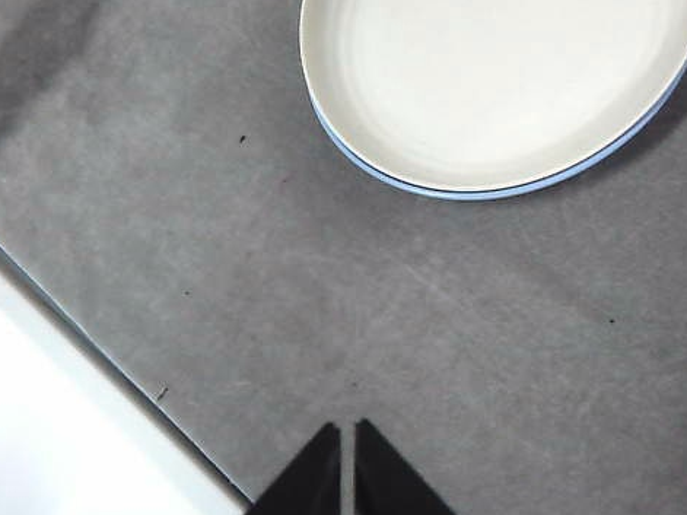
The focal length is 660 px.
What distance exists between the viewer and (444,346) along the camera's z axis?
0.326m

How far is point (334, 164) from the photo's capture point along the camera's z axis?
14.89 inches

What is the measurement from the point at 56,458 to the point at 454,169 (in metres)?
0.279

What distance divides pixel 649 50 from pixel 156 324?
0.298 meters

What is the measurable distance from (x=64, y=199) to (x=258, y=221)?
144mm

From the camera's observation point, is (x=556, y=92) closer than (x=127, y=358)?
Yes

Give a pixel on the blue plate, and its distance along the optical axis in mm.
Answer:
(530,186), 316 mm

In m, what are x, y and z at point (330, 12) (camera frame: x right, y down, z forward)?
(-0.007, -0.140, 0.384)

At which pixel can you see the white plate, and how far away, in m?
(508, 56), 0.352 m

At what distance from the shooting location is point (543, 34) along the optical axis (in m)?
0.349

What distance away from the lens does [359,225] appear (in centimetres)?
36.2

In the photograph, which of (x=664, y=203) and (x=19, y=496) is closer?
(x=664, y=203)

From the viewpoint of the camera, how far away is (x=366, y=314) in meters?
0.345

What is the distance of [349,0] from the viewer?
39.0 centimetres

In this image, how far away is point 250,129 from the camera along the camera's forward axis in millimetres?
403

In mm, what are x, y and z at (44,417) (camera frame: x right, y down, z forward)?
(-178, 96, 390)

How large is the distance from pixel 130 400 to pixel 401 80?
0.780 ft

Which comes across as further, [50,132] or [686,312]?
[50,132]

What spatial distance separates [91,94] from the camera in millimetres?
454
